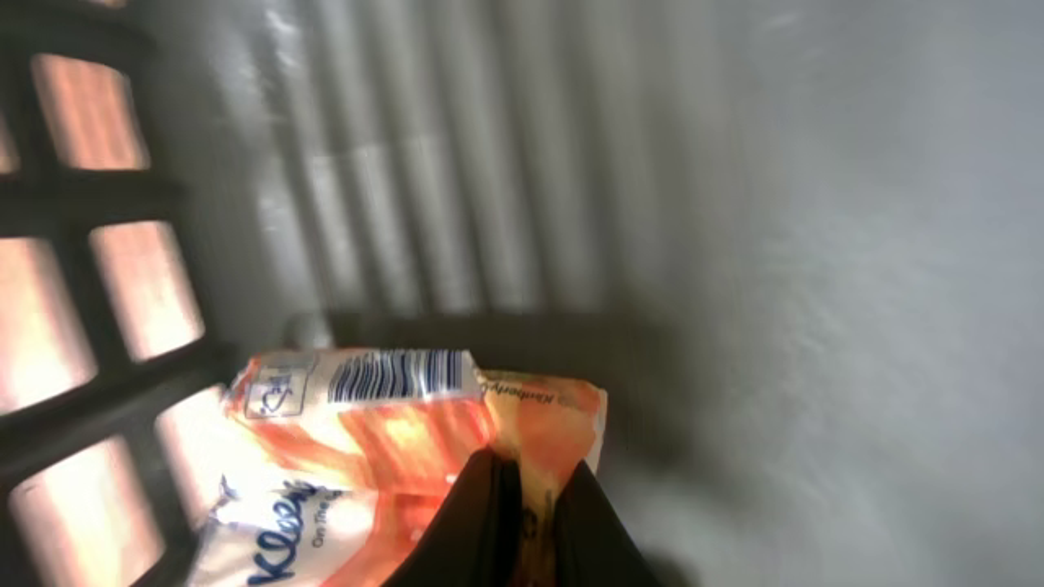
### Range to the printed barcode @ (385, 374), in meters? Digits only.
0.096

